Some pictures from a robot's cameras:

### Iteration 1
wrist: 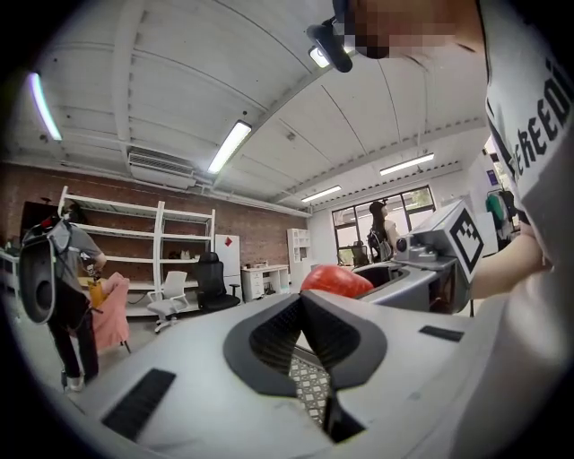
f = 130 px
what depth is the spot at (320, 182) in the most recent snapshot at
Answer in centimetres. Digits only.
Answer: 292
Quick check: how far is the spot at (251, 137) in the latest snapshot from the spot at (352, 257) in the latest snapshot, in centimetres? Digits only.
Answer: 400

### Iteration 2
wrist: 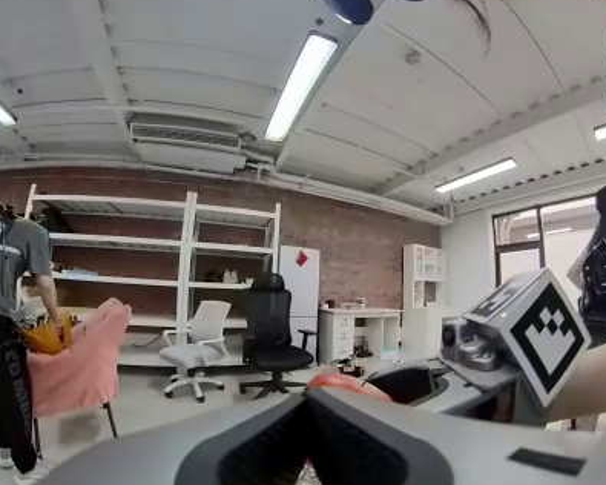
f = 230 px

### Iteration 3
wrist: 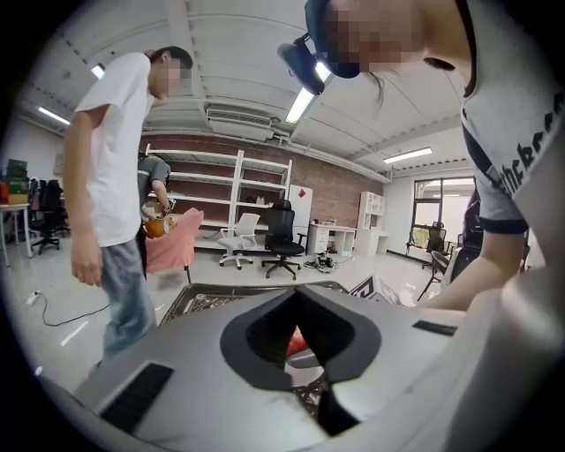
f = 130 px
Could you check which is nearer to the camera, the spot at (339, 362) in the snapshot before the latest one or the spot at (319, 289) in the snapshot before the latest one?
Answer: spot at (339, 362) in the snapshot before the latest one
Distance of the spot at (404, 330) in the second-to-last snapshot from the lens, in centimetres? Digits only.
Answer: 339
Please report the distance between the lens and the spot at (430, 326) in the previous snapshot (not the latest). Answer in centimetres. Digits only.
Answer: 303
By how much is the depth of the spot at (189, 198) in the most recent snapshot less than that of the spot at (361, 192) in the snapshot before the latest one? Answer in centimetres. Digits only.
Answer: 137
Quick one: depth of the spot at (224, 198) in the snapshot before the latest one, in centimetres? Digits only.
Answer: 290
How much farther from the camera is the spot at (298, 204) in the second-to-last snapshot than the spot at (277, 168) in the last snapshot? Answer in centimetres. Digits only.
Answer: 77
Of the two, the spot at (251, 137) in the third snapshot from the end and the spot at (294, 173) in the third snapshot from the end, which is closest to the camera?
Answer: spot at (251, 137) in the third snapshot from the end
